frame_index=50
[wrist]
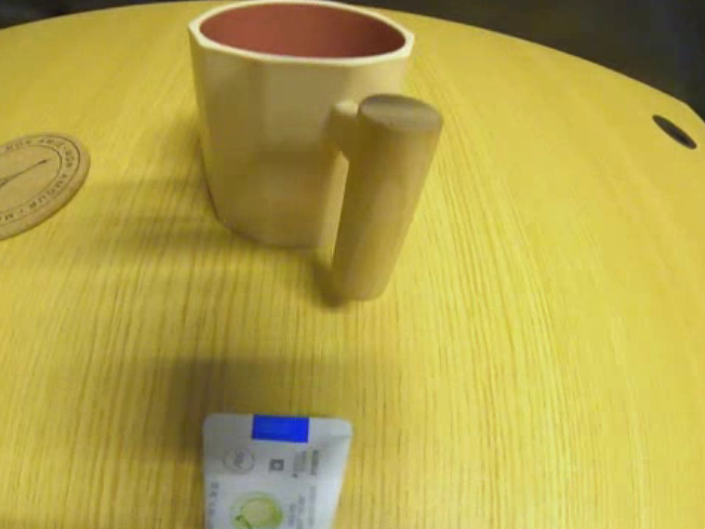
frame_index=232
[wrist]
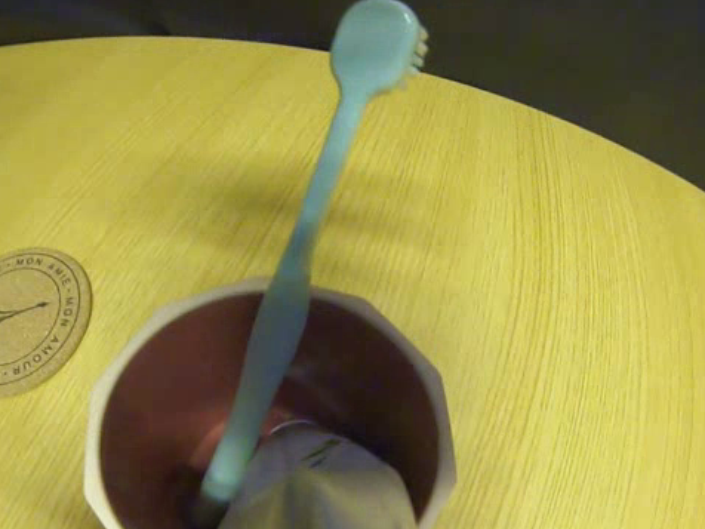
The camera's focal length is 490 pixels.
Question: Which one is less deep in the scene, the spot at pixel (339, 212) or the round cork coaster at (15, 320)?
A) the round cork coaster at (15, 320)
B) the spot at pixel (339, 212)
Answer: A

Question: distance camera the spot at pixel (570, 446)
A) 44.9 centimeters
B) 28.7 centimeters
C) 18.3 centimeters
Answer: C

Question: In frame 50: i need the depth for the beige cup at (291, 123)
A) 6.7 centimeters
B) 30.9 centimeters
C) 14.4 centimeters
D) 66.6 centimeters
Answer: C

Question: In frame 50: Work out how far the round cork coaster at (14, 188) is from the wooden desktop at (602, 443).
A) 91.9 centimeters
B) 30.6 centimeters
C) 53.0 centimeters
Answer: B

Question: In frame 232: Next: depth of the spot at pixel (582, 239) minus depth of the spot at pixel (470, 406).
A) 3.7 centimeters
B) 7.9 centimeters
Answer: B

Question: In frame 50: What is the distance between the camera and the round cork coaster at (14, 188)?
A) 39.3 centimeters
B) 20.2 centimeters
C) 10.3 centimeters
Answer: B

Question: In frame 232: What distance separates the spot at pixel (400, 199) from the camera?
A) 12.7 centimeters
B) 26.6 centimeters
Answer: B

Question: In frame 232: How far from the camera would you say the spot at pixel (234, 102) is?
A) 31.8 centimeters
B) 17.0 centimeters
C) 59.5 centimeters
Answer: A

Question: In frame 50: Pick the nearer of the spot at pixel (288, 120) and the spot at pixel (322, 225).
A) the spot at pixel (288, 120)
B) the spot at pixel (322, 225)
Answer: A

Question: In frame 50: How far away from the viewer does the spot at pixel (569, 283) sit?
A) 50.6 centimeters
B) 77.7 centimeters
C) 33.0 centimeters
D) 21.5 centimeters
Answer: D

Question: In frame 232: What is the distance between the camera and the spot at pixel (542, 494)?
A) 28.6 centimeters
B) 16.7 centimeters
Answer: B

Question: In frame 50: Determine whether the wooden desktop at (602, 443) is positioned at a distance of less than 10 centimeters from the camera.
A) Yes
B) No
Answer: B

